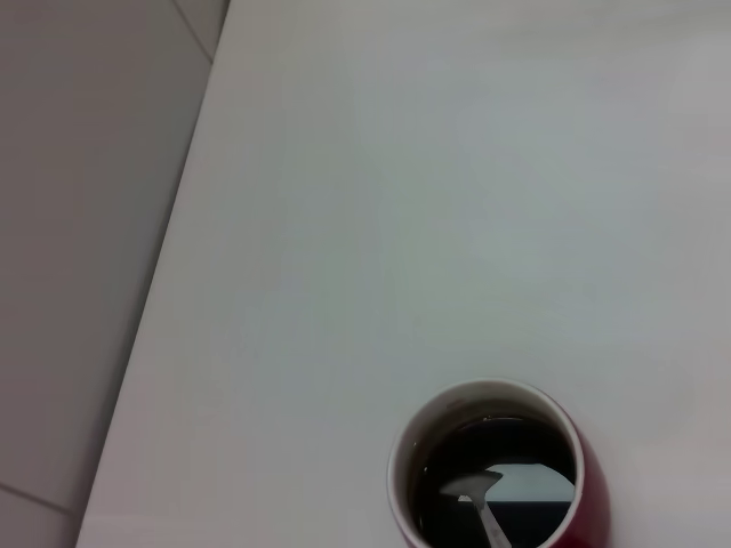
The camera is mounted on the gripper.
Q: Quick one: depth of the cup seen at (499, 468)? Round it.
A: 13 inches
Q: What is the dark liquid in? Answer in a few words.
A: A red cup
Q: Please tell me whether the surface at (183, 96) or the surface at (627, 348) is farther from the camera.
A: the surface at (183, 96)
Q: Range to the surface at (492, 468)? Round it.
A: 13 inches
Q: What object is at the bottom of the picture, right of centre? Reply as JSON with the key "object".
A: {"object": "cup"}
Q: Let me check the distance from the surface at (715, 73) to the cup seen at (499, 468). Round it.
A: 11 inches
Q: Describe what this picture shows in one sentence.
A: A red cup with a pale rim and interior, holding dark liquid and what looks like a utensil, sits on a plain white surface beside a light-coloured wall or panel.
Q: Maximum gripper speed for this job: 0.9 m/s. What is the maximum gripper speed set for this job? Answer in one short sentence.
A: The maximum gripper speed is 0.9 m/s.
